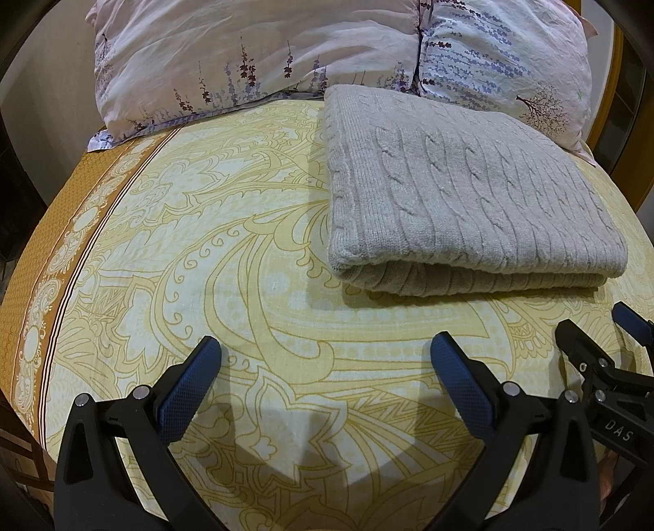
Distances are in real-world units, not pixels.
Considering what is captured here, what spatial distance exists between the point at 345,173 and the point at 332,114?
0.244 ft

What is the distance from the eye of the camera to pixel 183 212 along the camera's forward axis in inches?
6.46

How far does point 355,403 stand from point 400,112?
0.174m

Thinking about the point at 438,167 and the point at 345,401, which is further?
the point at 438,167

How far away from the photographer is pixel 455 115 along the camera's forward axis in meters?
0.155

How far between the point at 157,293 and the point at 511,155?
0.243 metres

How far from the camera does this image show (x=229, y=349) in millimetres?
105

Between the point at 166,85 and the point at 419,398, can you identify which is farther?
the point at 166,85

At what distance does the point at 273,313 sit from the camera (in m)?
0.116

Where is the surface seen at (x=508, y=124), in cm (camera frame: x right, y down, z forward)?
(17.6, -13.5, 16.6)

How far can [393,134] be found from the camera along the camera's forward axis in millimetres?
124

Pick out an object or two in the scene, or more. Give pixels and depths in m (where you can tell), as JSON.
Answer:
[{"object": "yellow patterned bed sheet", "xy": [228, 261], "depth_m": 0.135}, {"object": "grey cable-knit sweater", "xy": [462, 192]}]

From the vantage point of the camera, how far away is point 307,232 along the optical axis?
146 millimetres

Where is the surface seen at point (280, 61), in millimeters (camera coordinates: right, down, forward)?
(-59, -260, 240)

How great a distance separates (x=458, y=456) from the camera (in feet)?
0.238

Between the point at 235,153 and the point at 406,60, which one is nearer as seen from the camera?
the point at 235,153

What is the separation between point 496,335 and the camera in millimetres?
100

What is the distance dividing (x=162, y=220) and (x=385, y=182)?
160mm
